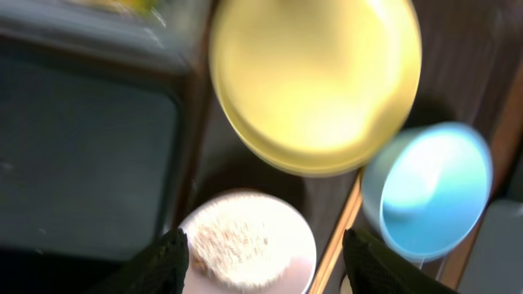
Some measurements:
| forward reach from fingertips to the blue bowl near <427, 180> | 16.5 centimetres. |
| the blue bowl near <427, 180> lateral offset from jaws | Right by 17.5 centimetres. |
